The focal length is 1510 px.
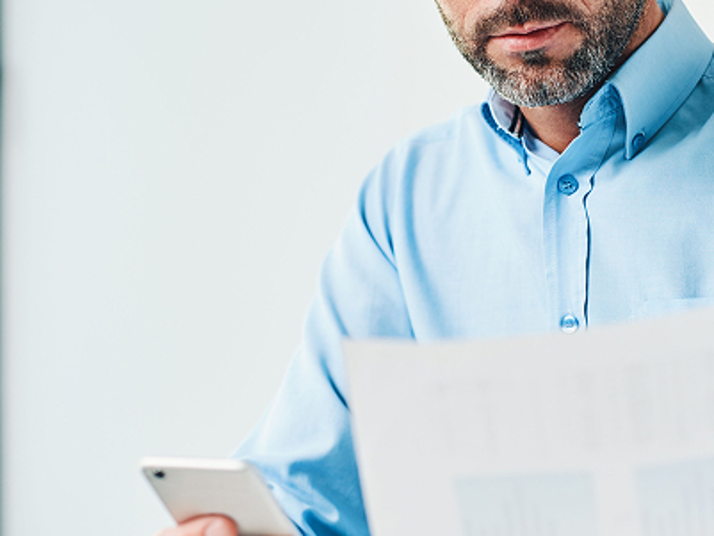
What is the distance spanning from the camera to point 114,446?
2549 mm

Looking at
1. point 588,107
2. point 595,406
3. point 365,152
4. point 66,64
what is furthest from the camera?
point 66,64

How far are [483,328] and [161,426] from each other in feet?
4.46

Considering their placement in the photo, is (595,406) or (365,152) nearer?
(595,406)

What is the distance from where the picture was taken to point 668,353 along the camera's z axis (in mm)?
588

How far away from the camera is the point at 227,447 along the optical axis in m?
2.36

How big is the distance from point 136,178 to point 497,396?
1.95 meters

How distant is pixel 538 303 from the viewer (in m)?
1.17

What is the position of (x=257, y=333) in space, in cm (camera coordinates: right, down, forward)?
(-15, 10, 234)

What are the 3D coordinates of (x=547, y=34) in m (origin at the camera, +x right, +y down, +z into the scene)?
(0.14, -0.17, 1.12)

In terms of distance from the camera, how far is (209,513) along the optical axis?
33.2 inches

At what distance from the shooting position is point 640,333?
582 millimetres

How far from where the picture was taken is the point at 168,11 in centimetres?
246

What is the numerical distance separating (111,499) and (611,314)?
62.5 inches

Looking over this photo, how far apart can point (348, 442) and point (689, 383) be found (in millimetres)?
608

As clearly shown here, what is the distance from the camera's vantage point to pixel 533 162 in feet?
4.00

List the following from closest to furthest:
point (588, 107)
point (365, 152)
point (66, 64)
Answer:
point (588, 107) → point (365, 152) → point (66, 64)

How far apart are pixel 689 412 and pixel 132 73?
6.62ft

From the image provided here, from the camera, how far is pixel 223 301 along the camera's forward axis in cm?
239

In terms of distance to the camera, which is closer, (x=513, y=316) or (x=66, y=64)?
(x=513, y=316)

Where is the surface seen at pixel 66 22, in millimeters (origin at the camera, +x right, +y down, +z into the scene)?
(-501, -424, 2596)

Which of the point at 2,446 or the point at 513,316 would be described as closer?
the point at 513,316

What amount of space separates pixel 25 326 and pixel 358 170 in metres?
0.80
